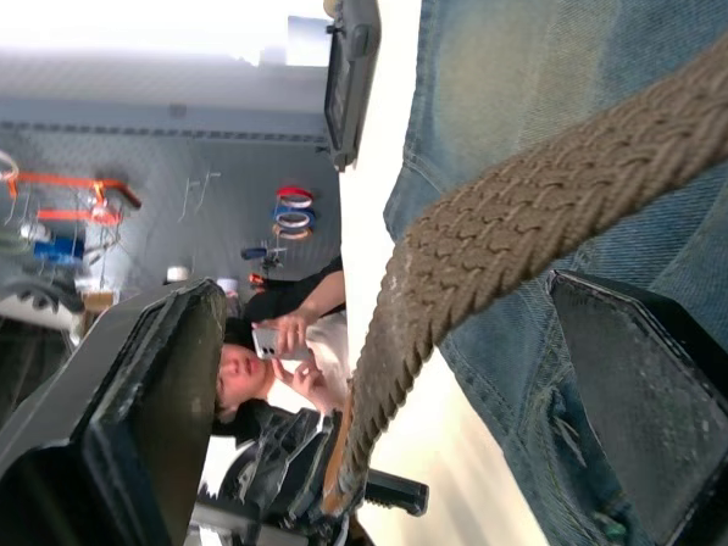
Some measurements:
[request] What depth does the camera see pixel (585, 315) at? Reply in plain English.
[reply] Depth: 9 centimeters.
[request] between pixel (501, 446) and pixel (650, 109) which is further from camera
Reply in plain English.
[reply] The farther one is pixel (501, 446).
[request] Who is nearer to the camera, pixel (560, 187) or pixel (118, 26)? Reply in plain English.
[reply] Pixel (560, 187) sits closer.
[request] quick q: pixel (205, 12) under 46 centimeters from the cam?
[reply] no
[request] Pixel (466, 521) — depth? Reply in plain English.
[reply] Looks like 30 centimeters.
